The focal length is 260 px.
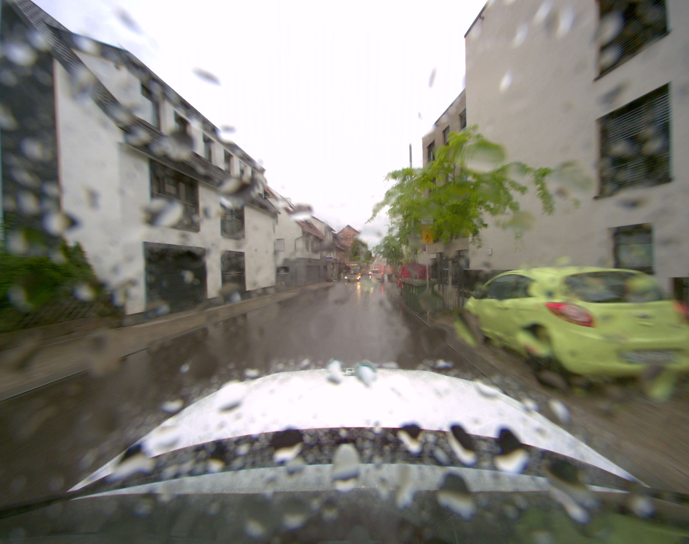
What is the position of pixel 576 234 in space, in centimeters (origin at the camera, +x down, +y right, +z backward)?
(-118, 746, -847)

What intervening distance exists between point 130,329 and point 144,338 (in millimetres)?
1535

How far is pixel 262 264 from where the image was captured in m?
17.0

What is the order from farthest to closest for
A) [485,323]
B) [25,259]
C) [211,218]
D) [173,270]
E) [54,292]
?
[211,218] → [173,270] → [54,292] → [25,259] → [485,323]

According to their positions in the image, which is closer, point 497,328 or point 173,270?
point 497,328

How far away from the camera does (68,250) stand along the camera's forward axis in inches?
306

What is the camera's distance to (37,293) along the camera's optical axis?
5.51 meters

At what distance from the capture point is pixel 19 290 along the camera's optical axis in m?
5.13

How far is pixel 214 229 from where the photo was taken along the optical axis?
1186 cm

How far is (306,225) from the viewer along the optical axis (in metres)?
30.1

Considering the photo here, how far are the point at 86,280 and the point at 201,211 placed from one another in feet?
17.0

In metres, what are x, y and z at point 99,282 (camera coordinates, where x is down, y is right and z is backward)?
(0.32, -6.94, -7.16)

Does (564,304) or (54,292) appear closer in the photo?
(564,304)

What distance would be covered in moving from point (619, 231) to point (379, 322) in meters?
8.74

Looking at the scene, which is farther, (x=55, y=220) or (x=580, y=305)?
(x=55, y=220)

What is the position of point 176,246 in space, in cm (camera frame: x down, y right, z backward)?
(-86, -641, -957)

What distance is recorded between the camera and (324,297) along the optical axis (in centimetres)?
1501

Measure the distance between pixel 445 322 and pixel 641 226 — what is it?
5836 mm

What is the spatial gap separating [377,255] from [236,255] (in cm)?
2316

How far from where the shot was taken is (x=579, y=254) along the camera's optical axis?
8399 millimetres

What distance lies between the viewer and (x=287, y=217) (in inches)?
1055

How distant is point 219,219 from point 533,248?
1370 centimetres

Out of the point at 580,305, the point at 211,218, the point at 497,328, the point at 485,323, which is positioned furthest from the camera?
the point at 211,218
